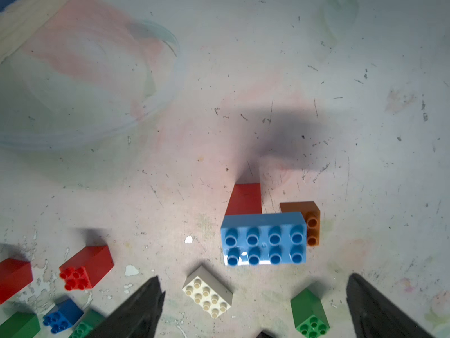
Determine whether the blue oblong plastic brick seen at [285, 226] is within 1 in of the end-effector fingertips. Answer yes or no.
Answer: no
